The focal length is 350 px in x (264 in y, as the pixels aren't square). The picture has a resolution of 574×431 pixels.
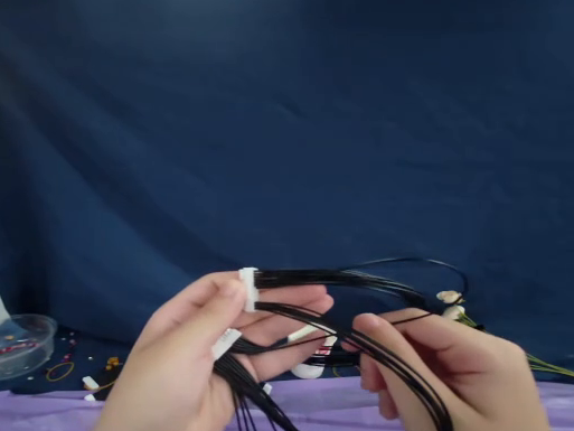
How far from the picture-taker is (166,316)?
0.581 feet

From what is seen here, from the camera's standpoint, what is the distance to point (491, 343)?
0.158m

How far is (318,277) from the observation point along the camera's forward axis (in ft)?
0.609

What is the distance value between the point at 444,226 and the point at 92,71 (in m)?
0.532

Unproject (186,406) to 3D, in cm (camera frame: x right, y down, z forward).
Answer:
(-4.5, 11.6, 14.4)

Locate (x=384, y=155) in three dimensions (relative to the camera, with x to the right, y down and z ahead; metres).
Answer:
(0.121, -0.099, 0.493)

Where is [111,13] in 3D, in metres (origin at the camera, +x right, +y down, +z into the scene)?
(-0.198, -0.296, 0.413)

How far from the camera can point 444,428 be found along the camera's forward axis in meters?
0.132

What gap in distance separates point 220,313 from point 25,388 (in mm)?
467

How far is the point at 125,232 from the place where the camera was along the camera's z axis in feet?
1.630

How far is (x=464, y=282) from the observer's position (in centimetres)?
56.8

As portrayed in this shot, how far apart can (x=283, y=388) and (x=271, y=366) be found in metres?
0.315

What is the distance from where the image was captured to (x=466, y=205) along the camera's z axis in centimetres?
52.8

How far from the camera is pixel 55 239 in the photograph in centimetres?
48.8

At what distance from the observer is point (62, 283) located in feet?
1.662
